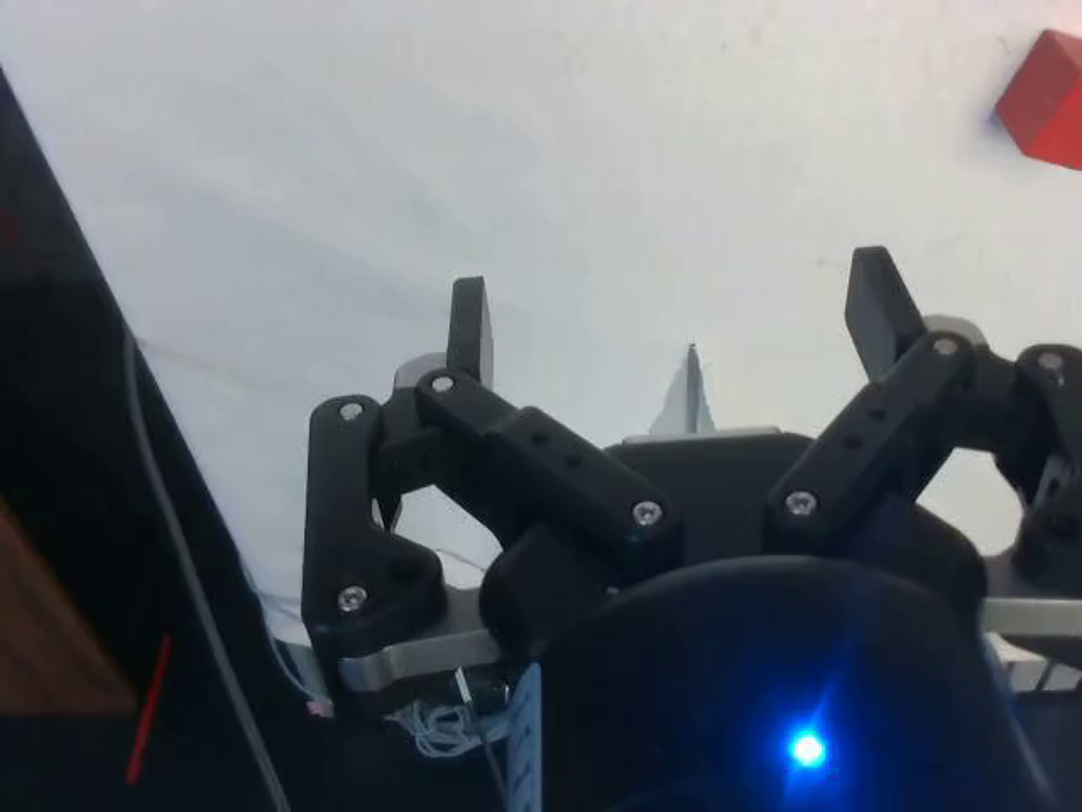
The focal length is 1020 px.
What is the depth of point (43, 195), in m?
0.825
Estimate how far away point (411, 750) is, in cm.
113.3
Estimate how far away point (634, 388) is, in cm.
73.8
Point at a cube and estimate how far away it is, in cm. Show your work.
Pixel: (1050, 104)
Edges: (1038, 36), (1038, 159)
Size in the image = 159 - 36 = 123 px
Actual size ~ 6.7 cm
Depth = focal length * actual size / size in the image = 1020 * 6.7 / 123 = 55.6 cm
